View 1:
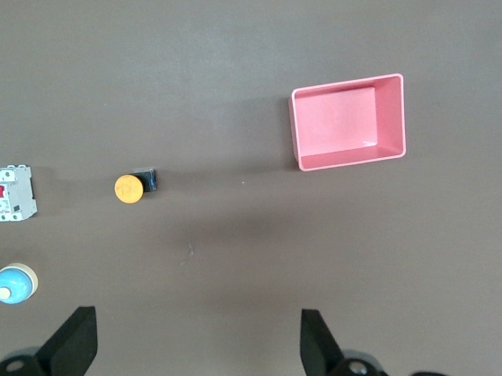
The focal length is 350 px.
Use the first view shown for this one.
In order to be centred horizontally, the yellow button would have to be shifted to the right.
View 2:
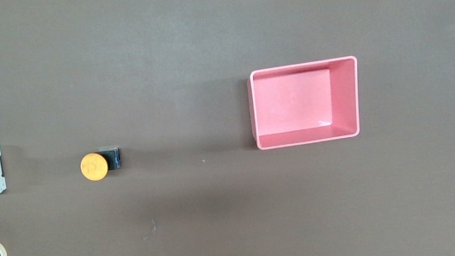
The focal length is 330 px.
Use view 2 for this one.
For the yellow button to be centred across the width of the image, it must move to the right.
